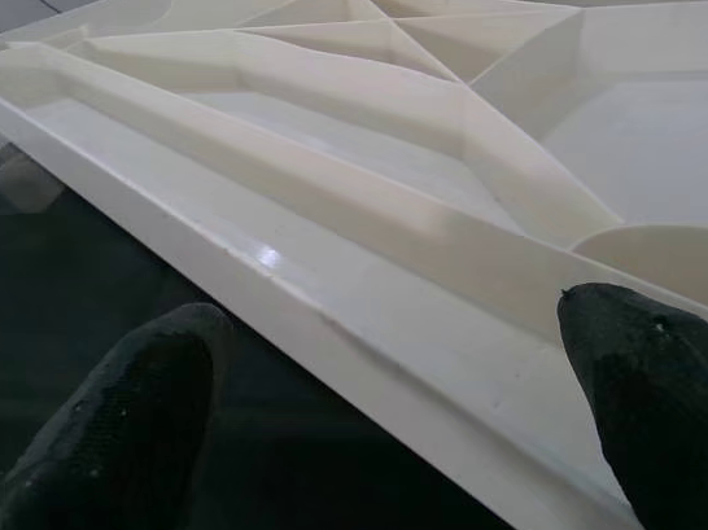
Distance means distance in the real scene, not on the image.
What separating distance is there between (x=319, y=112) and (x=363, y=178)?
112 millimetres

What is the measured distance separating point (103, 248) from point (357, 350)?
6.36 inches

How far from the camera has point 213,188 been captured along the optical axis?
0.229 m

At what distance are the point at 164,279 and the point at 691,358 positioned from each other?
188 millimetres

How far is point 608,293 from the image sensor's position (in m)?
0.089

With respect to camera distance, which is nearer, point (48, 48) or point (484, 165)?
point (484, 165)

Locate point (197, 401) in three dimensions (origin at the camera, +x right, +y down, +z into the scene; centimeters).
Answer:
(-2.4, 2.1, 8.4)

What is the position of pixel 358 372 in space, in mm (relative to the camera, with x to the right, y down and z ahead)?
(1, 25, 126)

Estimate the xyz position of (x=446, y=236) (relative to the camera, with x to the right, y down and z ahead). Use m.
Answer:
(0.026, -0.008, 0.151)

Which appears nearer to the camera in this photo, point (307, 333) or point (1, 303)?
point (307, 333)

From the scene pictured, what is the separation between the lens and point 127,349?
0.253 ft

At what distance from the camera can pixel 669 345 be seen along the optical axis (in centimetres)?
7.0

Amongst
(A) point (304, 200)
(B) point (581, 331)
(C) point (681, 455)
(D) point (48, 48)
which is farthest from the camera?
(D) point (48, 48)

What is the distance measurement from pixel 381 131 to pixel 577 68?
100 millimetres

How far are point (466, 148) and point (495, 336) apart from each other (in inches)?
3.60

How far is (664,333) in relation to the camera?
0.234ft

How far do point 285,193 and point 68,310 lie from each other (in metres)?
0.100

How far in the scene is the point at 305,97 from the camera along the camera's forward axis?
0.269 m

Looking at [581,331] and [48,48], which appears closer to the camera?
[581,331]

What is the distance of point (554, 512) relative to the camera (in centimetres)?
9.5

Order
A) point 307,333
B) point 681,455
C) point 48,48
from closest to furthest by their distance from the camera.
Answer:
point 681,455 < point 307,333 < point 48,48

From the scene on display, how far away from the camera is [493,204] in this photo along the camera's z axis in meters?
0.189

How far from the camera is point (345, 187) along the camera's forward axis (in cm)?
17.7
